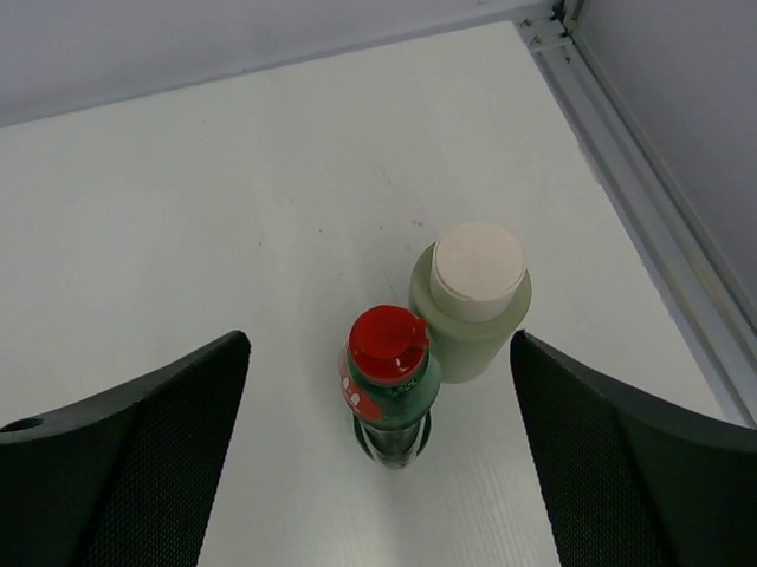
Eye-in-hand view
### What advance is still needed to bring the fingertips level with the red cap @ column 387, row 336?
~1.3 cm

### Where is the red-capped bottle @ column 390, row 375 left-right relative to the gripper fingers, and how far?
Right: 0.4 cm

